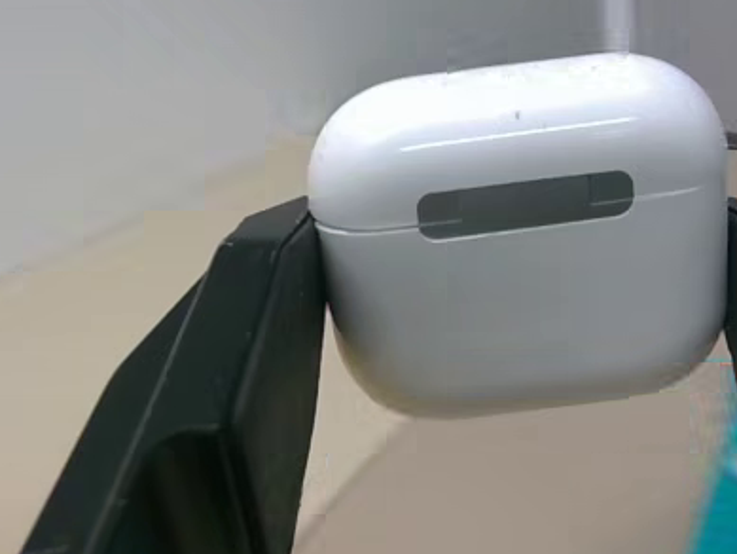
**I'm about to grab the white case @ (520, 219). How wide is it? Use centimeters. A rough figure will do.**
5cm

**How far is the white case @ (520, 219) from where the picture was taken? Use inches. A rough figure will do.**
3in

